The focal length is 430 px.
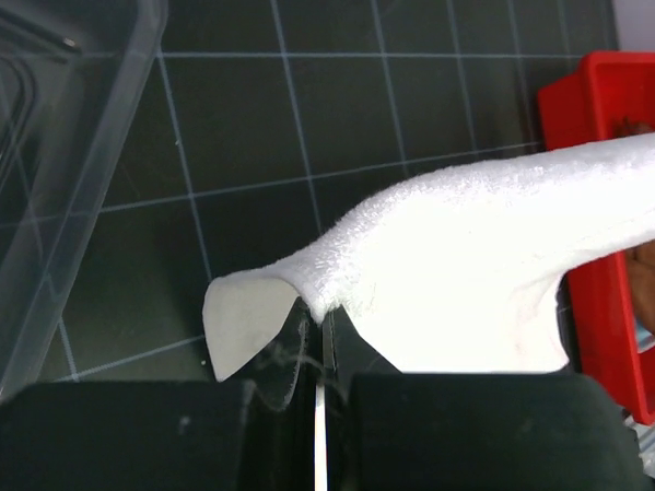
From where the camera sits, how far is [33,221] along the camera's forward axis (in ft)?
0.926

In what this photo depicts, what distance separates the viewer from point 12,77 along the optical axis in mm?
281

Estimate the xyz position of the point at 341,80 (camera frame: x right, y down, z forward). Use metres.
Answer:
(0.013, -0.154, 0.402)

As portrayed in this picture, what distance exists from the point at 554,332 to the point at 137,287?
46.3cm

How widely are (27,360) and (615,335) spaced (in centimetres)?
58.2

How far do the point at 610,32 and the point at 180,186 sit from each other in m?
0.666

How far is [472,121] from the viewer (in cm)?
48.4

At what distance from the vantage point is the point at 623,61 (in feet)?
1.627

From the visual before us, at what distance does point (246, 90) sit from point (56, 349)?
241 mm

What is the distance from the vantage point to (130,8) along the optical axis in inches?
12.53

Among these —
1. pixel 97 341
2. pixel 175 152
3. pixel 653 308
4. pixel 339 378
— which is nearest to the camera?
pixel 339 378

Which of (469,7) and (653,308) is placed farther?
(653,308)

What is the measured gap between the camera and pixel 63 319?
28.9 cm

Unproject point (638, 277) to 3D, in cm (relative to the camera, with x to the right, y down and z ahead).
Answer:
(39.1, 4.0, 53.2)

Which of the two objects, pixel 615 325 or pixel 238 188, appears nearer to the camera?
pixel 238 188

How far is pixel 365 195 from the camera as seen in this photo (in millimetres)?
410

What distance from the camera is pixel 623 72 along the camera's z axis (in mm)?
541

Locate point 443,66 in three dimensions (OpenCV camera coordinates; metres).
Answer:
(0.125, -0.194, 0.465)

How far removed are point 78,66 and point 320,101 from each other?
0.191m

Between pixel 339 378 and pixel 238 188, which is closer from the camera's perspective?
pixel 339 378

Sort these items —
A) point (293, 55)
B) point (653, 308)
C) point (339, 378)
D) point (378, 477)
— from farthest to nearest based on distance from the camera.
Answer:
1. point (653, 308)
2. point (293, 55)
3. point (339, 378)
4. point (378, 477)

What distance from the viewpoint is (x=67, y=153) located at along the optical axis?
294mm

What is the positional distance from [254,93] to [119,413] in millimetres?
360
